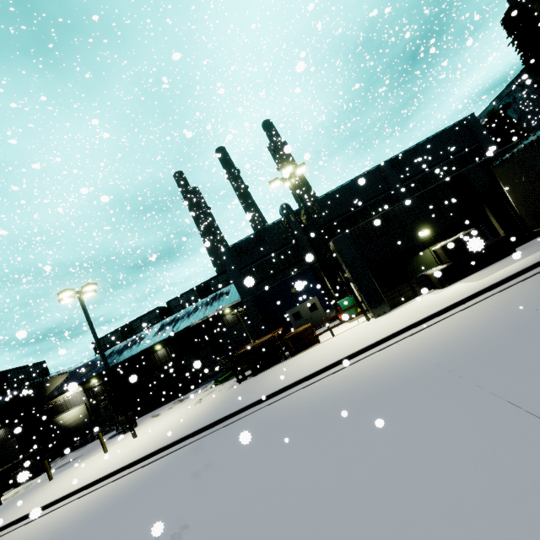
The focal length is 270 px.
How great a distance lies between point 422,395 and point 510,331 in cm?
300

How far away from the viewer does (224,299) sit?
27969 millimetres

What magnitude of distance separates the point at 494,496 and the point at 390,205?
23179mm

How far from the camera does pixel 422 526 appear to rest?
322 centimetres

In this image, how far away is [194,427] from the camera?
11.8 m

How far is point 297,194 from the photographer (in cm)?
1620

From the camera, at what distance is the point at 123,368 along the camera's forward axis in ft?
108

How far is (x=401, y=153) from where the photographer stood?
23.4 m

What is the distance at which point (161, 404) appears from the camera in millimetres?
26000

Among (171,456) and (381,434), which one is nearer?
(381,434)

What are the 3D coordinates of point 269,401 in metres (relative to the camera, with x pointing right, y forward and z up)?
(-0.02, 10.69, -5.19)

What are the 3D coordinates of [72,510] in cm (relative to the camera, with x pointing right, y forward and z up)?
(-741, 1016, -903)

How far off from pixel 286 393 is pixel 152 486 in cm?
521

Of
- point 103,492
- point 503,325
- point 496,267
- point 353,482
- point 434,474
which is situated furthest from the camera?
point 496,267

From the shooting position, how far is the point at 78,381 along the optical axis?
27.7 meters

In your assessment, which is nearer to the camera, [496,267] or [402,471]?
[402,471]

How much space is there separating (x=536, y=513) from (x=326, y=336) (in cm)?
1543

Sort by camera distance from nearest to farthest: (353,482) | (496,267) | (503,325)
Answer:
1. (353,482)
2. (503,325)
3. (496,267)

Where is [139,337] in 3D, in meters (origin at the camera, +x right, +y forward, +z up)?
(-15.27, 31.62, -7.86)

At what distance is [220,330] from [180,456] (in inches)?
864

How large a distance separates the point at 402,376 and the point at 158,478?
27.7 ft

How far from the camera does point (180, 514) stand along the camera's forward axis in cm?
617

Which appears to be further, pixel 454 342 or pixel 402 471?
pixel 454 342
